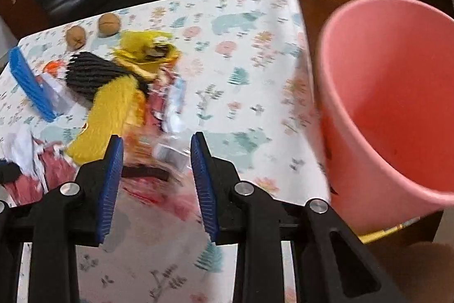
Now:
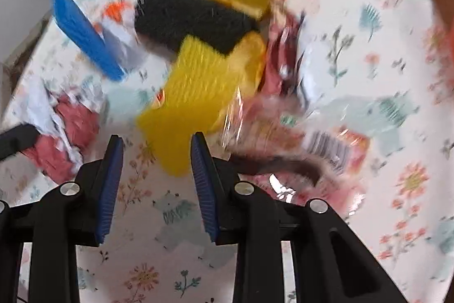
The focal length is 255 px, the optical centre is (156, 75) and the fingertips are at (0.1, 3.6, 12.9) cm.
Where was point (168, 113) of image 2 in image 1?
[84, 145]
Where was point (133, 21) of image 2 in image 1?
[64, 77]
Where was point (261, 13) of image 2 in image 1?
[151, 75]
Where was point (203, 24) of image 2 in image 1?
[108, 82]
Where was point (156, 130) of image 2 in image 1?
[78, 158]
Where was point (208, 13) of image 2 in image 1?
[114, 74]
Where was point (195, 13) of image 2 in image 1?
[106, 74]
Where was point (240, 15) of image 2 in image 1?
[135, 76]
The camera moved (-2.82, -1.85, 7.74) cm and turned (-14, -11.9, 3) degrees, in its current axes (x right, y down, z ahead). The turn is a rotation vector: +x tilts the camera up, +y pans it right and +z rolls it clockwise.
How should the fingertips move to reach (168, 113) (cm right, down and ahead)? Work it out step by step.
Same point in image 1: (84, 145)
Lens distortion: too large to triangulate
Depth ≈ 16.0 cm
Right of the camera = (x - centre x) × depth / focal length = (168 - 156) × 16.0 / 255 = 0.8 cm
Down from the camera = (y - centre y) × depth / focal length = (113 - 75) × 16.0 / 255 = 2.4 cm
Offset = (right, down, depth) - fingertips = (0.8, 2.4, 16.0) - (0.1, 3.6, 12.9) = (0.7, -1.2, 3.1) cm
Between the fingers? no
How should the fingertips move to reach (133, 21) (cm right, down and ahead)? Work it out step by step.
Same point in image 1: (64, 77)
Lens distortion: too large to triangulate
Depth ≈ 22.1 cm
Right of the camera = (x - centre x) × depth / focal length = (133 - 156) × 22.1 / 255 = -2.0 cm
Down from the camera = (y - centre y) × depth / focal length = (21 - 75) × 22.1 / 255 = -4.7 cm
Offset = (right, down, depth) - fingertips = (-2.0, -4.7, 22.1) - (0.1, 3.6, 12.9) = (-2.1, -8.3, 9.2) cm
Between the fingers? no
